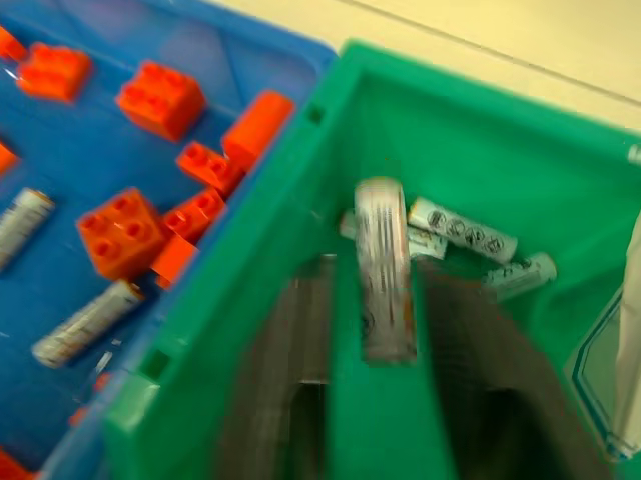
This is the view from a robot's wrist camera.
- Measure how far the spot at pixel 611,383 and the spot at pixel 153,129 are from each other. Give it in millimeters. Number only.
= 226
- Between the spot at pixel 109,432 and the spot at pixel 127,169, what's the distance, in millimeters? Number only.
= 151
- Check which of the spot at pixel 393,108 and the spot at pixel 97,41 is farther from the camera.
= spot at pixel 97,41
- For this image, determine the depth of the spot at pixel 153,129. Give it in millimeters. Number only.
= 219
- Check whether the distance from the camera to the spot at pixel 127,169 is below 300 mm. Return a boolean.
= True
